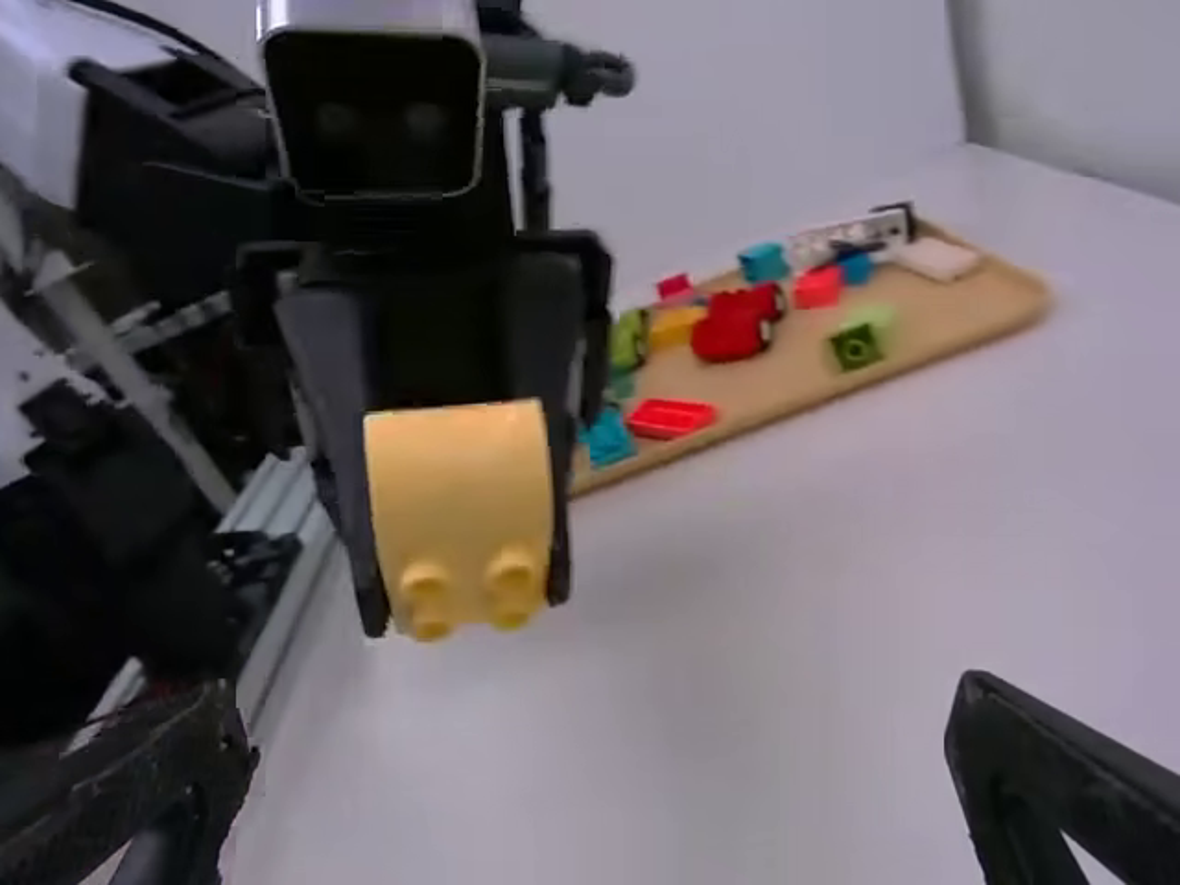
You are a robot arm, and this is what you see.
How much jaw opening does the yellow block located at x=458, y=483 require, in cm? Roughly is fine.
~3 cm

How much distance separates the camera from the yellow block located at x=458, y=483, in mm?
~122 mm

